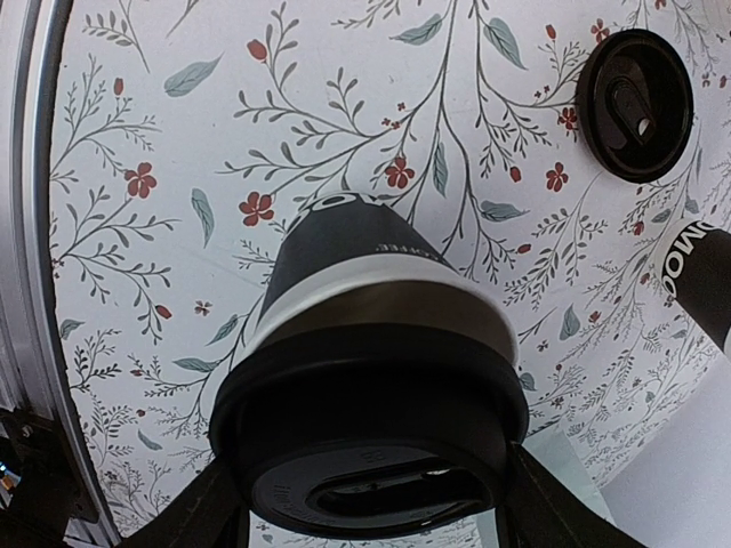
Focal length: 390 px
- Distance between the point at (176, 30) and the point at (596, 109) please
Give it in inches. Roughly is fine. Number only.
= 8
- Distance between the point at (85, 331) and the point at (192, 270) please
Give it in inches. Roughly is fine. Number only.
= 4
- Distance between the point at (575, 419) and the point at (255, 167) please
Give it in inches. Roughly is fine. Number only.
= 15
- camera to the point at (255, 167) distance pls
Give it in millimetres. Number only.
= 178
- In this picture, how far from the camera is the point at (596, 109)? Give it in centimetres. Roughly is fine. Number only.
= 17
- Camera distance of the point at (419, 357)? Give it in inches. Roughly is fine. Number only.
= 3
